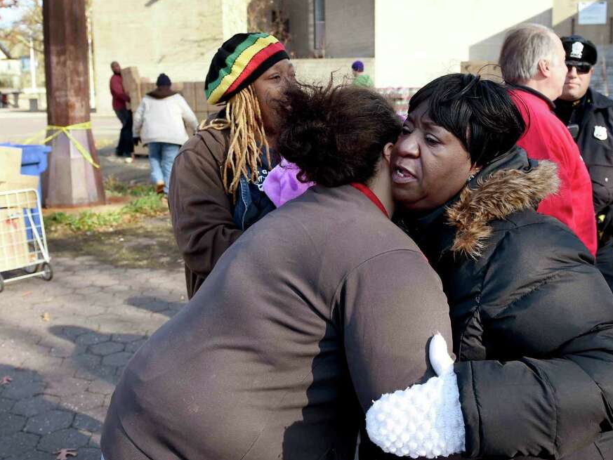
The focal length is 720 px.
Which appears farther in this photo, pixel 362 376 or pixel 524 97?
pixel 524 97

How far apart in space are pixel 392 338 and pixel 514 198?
0.49 meters

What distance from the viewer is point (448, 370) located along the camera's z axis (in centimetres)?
139

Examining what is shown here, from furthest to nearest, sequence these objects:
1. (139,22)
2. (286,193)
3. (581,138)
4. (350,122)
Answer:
1. (139,22)
2. (581,138)
3. (286,193)
4. (350,122)

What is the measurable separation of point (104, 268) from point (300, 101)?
20.7ft

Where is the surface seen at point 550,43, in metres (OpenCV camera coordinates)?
(0.98, -0.75, 2.92)

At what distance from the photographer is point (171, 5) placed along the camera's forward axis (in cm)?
3349

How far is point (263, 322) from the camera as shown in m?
1.50

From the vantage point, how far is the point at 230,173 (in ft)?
8.45

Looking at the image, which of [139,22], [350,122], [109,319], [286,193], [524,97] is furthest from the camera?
[139,22]

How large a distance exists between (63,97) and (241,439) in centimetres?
920

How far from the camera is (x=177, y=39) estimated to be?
33651 millimetres

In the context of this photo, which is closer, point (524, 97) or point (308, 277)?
point (308, 277)

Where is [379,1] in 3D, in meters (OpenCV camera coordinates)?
(2.56, -8.01, 25.54)

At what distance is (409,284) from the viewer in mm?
1431

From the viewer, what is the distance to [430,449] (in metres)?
1.39

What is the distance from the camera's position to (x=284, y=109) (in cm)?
177

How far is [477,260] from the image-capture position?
1.62m

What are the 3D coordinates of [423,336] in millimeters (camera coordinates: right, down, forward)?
(229, 209, 1417)

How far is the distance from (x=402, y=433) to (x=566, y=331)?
16.5 inches

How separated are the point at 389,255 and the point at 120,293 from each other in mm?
5602

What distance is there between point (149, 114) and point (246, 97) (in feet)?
25.1
